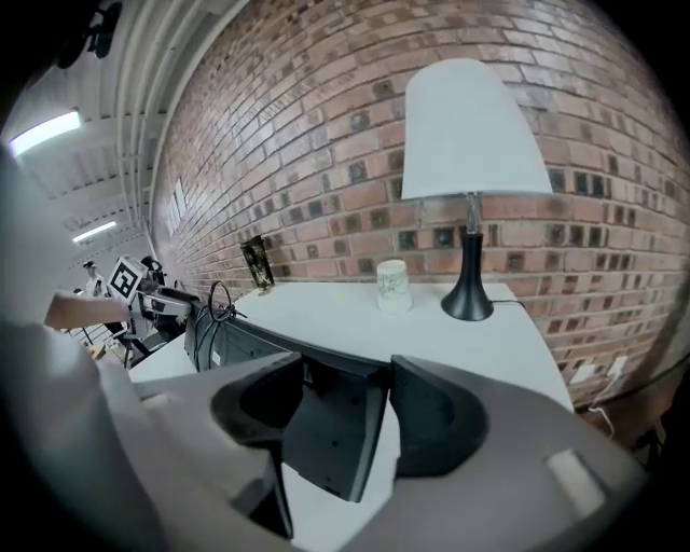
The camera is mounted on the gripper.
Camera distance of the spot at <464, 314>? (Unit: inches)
Somewhere near 9.2 inches.

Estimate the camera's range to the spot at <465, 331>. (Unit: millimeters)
It's roughly 212 millimeters from the lens.

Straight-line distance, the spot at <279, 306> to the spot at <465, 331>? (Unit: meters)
~0.430 meters

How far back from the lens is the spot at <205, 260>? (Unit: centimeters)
About 100.1 centimeters.

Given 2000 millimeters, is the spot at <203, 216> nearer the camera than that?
yes

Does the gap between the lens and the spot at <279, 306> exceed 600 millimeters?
no

